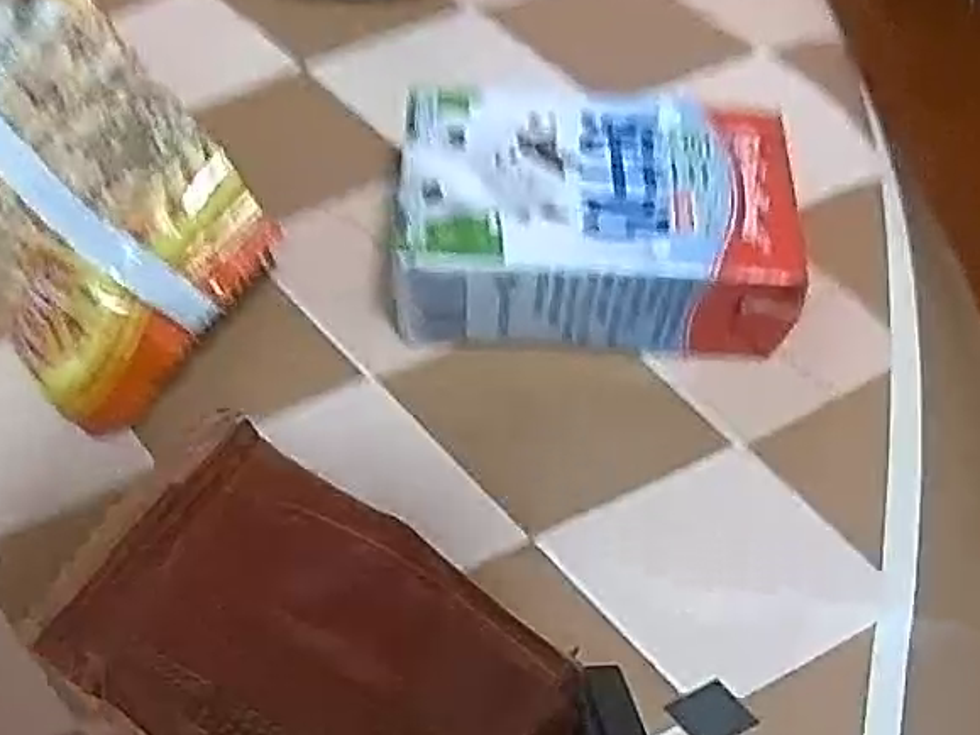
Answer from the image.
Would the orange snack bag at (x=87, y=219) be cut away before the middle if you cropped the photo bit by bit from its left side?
yes
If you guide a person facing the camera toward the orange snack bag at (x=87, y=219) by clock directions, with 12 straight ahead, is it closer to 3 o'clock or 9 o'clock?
3 o'clock
